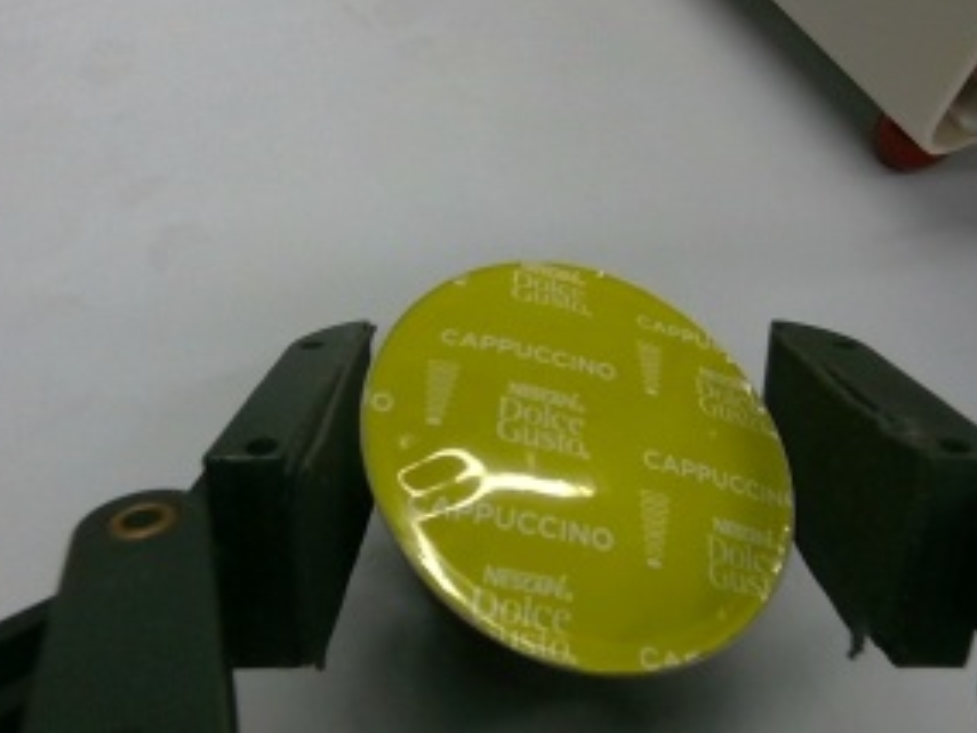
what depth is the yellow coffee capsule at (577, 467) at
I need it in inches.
3.1in or so.
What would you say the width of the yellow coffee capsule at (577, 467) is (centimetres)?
roughly 4.9cm
